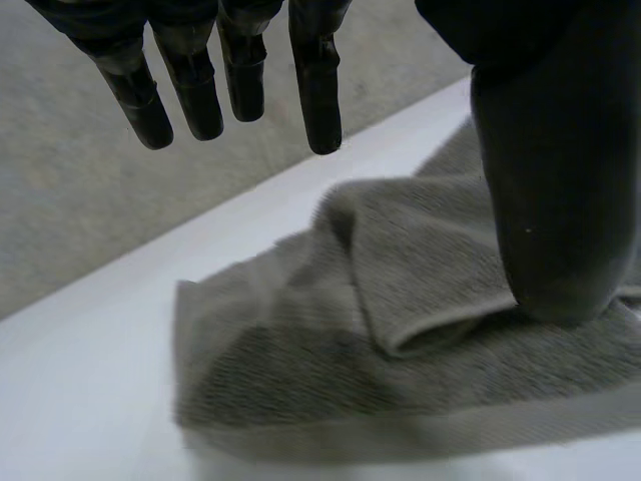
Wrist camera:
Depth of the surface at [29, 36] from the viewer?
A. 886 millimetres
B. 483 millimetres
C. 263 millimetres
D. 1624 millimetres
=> B
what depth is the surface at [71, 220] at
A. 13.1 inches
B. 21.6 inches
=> B
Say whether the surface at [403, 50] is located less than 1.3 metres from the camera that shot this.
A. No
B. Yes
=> B
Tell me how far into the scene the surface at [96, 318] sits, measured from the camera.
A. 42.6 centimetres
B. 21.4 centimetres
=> A
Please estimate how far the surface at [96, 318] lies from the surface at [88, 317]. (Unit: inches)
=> 0.7 inches.
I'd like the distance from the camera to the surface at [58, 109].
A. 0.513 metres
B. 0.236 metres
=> A
